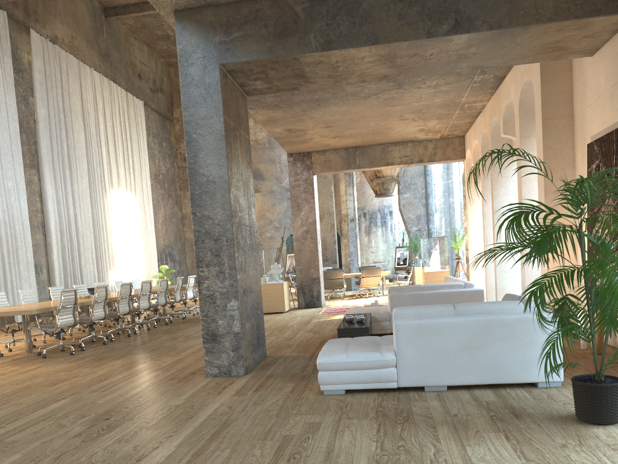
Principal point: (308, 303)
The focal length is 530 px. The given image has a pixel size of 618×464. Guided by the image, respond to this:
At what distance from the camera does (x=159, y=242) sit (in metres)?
24.6

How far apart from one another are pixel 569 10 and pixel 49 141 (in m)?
15.7

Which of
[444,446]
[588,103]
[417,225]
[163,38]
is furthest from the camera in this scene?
[163,38]

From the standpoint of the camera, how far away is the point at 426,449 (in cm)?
321

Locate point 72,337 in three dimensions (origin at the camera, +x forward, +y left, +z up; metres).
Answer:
(10.59, 4.73, -0.67)

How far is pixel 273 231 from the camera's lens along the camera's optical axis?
27019 millimetres

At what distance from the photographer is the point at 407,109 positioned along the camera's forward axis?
985cm

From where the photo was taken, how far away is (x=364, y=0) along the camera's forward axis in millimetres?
5227

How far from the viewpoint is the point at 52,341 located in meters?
10.1

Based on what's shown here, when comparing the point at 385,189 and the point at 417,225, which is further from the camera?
the point at 385,189

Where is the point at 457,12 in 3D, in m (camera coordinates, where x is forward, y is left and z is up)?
(5.12, -1.44, 2.81)

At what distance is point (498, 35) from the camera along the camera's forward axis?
5.23 metres

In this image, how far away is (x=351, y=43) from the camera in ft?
17.3

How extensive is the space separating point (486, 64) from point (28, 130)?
14395mm

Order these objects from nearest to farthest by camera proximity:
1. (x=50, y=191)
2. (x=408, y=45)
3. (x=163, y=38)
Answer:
(x=408, y=45) < (x=50, y=191) < (x=163, y=38)

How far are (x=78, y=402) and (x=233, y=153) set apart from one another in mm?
3022

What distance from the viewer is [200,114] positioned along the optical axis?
5545 mm

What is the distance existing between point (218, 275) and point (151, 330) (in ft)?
18.5

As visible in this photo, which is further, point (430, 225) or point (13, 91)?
point (430, 225)

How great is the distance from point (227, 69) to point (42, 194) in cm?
1282

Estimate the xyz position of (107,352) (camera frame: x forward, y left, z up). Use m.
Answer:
(8.17, 3.10, -0.75)

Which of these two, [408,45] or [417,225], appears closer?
[408,45]

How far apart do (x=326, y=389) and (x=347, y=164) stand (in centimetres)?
929
